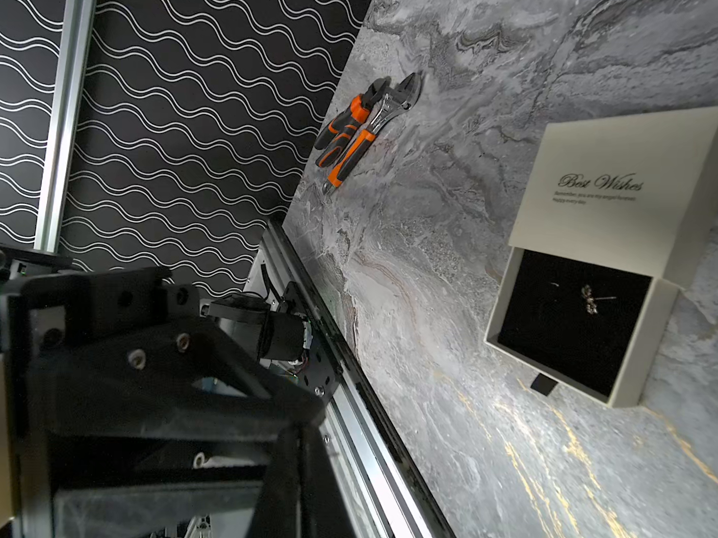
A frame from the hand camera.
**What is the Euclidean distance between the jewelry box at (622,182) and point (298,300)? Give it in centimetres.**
40.8

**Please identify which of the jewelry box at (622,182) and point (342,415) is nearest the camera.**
jewelry box at (622,182)

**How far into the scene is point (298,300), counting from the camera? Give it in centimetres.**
52.9

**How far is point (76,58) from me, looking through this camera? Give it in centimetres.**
41.5

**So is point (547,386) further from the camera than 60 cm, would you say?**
No

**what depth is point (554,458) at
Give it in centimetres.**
24.6

